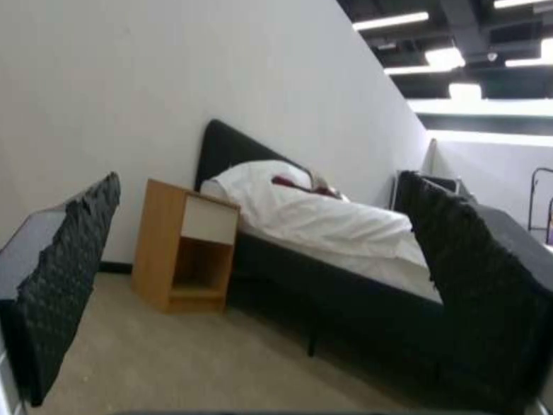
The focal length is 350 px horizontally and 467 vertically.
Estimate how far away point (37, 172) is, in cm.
153.1
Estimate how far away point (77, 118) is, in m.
1.632
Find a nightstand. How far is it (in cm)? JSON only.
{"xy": [189, 228], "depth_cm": 149.0}
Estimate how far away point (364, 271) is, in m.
1.362
